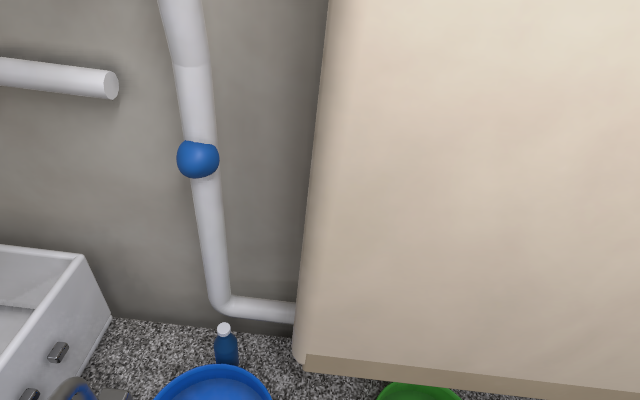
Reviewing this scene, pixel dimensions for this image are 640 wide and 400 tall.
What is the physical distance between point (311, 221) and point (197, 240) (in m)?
0.71

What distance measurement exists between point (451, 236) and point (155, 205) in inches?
33.90

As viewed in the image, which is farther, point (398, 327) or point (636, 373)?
point (636, 373)

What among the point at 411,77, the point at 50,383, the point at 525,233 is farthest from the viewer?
the point at 50,383

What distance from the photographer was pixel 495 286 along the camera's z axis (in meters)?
0.60

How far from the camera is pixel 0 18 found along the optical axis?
2.492ft

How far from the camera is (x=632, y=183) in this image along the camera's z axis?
45.5 centimetres

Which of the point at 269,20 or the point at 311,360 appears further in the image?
the point at 311,360

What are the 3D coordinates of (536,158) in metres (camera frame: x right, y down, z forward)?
(0.261, -0.050, 0.441)

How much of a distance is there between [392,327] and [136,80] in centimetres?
76.3

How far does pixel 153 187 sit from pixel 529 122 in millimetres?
935

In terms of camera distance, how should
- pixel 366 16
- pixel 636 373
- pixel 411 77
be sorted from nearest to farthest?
pixel 366 16
pixel 411 77
pixel 636 373

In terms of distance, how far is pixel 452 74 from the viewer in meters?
0.38

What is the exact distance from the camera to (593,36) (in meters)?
0.35

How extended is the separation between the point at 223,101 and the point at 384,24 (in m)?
0.57

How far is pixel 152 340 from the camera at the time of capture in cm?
121.8

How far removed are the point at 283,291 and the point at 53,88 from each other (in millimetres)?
880

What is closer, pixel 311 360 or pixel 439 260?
pixel 439 260

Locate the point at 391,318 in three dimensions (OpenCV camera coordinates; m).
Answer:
(0.132, 0.219, 0.677)

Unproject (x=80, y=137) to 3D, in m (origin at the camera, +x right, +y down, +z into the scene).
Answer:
(-0.611, -0.160, 0.936)

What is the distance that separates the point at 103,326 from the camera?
120.6cm

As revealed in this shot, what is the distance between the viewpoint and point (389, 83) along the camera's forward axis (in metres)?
0.40

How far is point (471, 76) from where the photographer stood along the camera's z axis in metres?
0.38
